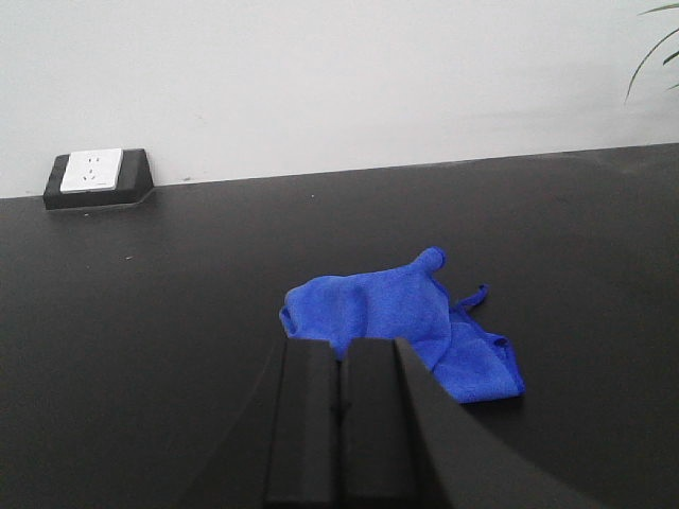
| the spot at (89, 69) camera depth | 82 centimetres |
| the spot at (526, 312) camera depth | 46 centimetres |
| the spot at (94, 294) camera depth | 55 centimetres |
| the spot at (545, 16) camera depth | 82 centimetres |
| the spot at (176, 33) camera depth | 81 centimetres |
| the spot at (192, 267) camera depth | 60 centimetres |
